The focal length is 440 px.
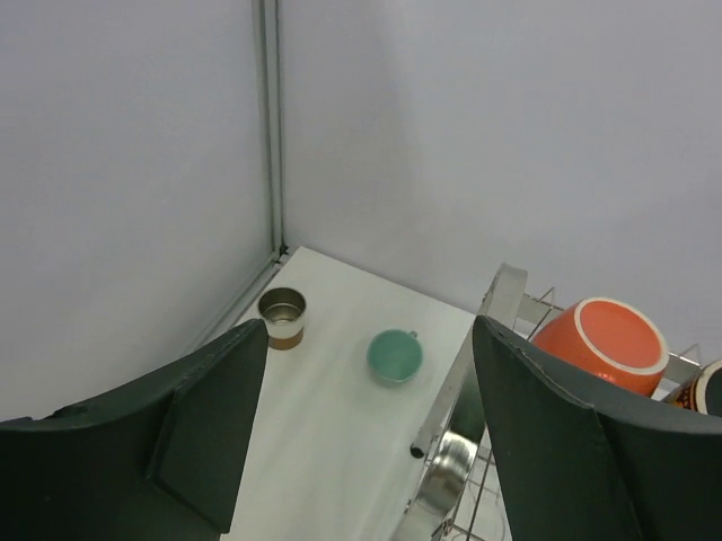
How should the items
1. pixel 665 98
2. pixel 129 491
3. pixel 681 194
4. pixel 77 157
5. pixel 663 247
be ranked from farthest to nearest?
pixel 663 247 → pixel 681 194 → pixel 665 98 → pixel 77 157 → pixel 129 491

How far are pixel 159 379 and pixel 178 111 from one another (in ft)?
1.742

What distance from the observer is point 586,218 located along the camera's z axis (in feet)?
2.069

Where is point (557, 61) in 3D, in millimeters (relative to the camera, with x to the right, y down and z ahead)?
(227, -249, 518)

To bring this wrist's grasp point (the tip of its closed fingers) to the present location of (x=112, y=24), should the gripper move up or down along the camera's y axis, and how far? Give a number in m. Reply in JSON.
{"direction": "up", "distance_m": 0.255}

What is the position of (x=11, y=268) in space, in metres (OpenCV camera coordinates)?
(-0.339, -0.002, 0.416)

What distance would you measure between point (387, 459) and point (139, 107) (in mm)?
552

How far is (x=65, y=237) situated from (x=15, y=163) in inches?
3.78

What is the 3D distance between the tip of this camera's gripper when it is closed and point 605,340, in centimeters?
17.5

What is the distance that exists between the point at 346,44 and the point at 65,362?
54.4cm

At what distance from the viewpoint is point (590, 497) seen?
0.228 feet

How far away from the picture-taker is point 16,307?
43.6 cm

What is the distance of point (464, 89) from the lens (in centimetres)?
58.3

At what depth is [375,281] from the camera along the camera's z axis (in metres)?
0.866

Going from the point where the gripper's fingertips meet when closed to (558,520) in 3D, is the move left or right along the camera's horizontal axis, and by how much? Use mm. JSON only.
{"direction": "right", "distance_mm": 35}

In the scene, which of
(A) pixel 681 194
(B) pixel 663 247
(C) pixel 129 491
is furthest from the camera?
(B) pixel 663 247

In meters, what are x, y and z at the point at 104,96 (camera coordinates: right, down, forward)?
(-0.263, -0.175, 0.437)

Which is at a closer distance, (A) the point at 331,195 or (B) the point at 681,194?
(B) the point at 681,194

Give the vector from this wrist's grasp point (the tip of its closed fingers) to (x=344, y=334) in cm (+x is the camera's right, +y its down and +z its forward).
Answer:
(-4.0, 9.1, 62.2)

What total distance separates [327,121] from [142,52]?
296 millimetres

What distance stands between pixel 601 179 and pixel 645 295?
215 millimetres

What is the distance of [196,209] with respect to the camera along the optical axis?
0.646 metres

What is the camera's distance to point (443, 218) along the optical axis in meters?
0.729

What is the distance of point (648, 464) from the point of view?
0.054 m

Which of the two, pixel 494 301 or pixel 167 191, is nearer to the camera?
pixel 494 301

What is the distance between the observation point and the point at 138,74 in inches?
18.25

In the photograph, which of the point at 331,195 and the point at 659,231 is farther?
the point at 331,195
